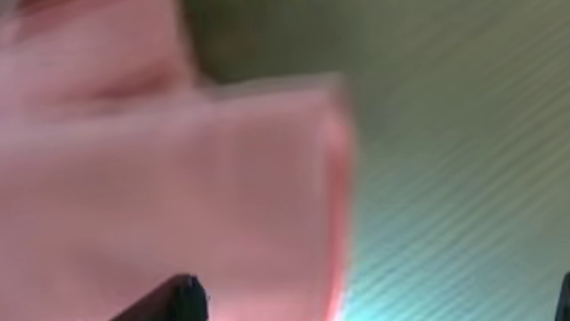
Query: what is distance of the spot at column 61, row 72 to the camera
Report lengths in metres. Tell me briefly.
Result: 0.171 m, roughly.
Query: what is distance of the spot at column 253, row 38 to the camera
Report lengths in metres. Tell me briefly.
Result: 0.187 m, roughly.
Query: what is distance of the spot at column 267, row 279 to the camera
Report lengths in metres. Tell me briefly.
Result: 0.189 m, roughly.
